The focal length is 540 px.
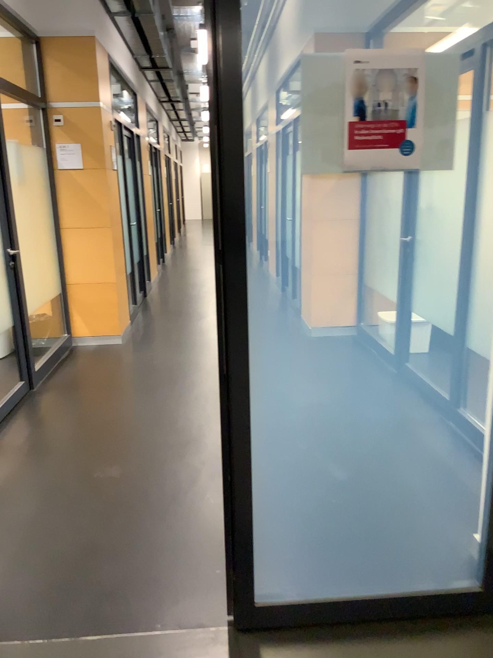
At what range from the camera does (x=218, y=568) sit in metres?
2.08

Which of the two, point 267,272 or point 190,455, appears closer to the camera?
point 267,272

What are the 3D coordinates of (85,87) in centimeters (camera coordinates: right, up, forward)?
(-136, 198, 461)

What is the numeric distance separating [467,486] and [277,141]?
1177 millimetres

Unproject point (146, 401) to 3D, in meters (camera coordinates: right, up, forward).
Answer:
(-0.68, -0.54, 3.71)

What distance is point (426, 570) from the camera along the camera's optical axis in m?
1.78

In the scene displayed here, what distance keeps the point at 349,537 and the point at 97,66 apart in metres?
4.29

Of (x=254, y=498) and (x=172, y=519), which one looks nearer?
(x=254, y=498)

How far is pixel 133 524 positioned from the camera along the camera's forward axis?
7.75 ft

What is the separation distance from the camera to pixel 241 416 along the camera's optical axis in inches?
62.2

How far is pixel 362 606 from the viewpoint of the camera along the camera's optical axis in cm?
179

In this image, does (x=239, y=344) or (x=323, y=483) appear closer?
(x=239, y=344)

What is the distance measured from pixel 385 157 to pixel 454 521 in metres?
1.14

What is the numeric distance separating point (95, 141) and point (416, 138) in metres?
3.82

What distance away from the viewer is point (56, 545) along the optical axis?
2.24m

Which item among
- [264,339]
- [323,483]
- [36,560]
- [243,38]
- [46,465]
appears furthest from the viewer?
[46,465]

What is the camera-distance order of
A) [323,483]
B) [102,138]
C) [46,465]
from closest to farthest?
[323,483], [46,465], [102,138]

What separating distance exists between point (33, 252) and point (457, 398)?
3.20 m

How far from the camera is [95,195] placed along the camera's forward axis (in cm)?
476

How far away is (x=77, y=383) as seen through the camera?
4.08 meters

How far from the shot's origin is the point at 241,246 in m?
1.49

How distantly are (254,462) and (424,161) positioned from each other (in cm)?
97

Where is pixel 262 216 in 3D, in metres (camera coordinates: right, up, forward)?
(0.04, 0.29, 1.48)
